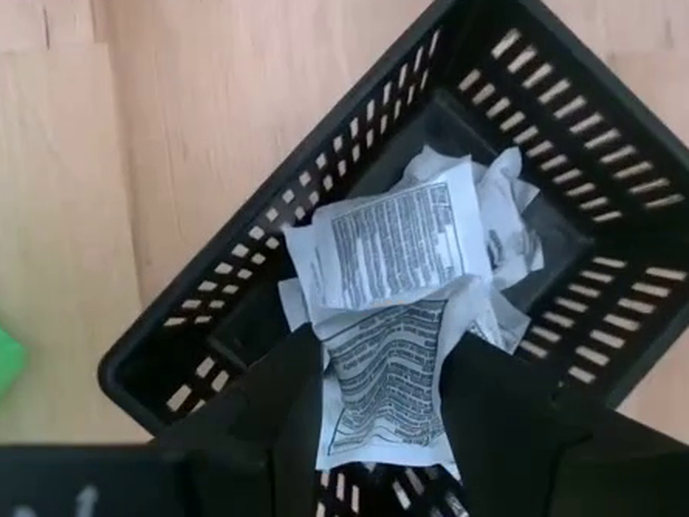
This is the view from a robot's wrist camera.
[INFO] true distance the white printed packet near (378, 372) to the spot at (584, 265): 0.113 metres
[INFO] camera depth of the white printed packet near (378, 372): 0.109 metres
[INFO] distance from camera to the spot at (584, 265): 0.185 metres
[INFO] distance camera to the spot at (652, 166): 0.148 metres
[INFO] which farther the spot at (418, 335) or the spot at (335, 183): The spot at (335, 183)
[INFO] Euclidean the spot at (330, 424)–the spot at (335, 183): 0.083 metres
